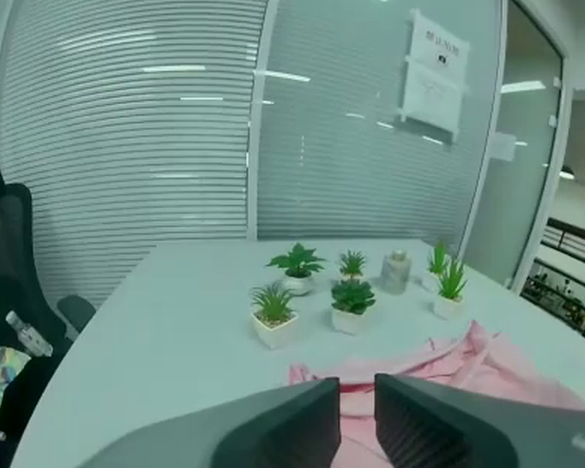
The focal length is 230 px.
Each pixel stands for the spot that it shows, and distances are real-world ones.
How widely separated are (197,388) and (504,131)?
6.984 ft

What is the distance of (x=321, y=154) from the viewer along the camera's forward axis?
31.98 inches

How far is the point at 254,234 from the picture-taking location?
2.750ft

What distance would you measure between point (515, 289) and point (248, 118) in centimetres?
229.9

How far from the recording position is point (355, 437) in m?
0.171

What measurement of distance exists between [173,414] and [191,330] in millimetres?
155

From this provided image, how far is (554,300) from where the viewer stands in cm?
122.3

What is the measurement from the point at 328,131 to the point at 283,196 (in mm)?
282

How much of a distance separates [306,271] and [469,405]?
41.4 cm

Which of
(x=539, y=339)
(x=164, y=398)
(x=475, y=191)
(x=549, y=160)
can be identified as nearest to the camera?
(x=164, y=398)

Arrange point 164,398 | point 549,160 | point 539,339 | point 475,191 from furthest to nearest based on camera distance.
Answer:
point 549,160
point 475,191
point 539,339
point 164,398

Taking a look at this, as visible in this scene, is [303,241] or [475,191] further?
[475,191]

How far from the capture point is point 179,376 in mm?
259

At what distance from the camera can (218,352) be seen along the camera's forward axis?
1.000 ft

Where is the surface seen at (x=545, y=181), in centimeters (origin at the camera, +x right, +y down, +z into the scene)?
(191.8, -52.0, 110.2)

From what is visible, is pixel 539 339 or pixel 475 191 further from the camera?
pixel 475 191

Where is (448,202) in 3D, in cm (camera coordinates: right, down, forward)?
(76.1, -18.2, 96.0)

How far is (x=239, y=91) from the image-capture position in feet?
2.320

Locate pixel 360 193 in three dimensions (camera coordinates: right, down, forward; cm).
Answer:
(26.3, -16.7, 87.7)

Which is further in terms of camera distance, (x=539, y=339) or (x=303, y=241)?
(x=303, y=241)

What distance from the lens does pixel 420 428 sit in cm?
5.3

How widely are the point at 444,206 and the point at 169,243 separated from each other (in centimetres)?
118.4

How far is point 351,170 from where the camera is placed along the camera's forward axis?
845 millimetres
